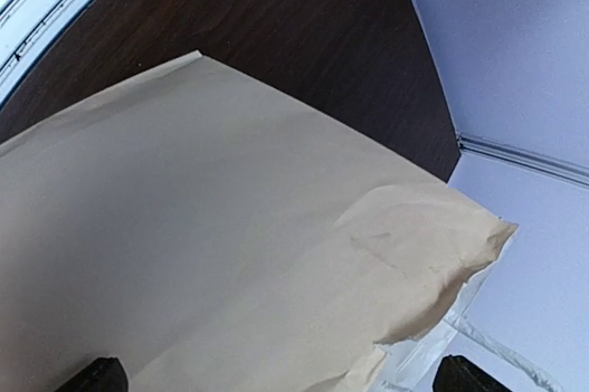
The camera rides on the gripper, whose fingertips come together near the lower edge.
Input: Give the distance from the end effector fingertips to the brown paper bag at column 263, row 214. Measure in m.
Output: 0.077 meters
